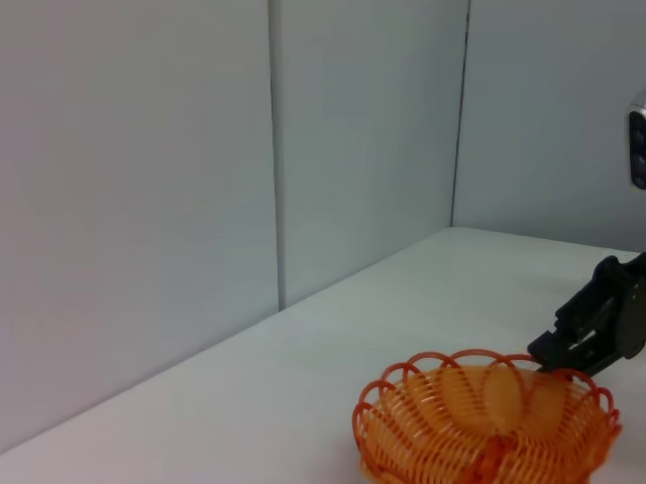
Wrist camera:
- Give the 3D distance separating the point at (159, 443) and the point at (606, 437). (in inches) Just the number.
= 10.4
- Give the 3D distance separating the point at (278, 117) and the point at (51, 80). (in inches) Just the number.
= 8.5
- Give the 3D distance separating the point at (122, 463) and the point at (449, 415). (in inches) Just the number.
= 8.0
